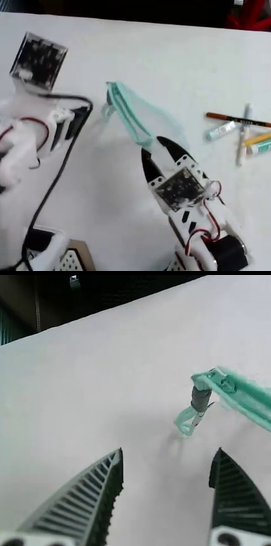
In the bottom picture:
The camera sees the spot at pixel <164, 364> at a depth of 42.5cm.
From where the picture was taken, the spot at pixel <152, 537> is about 31.0cm away.
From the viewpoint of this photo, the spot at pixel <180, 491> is 32.8cm away.
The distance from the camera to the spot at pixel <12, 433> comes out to 43.7cm.
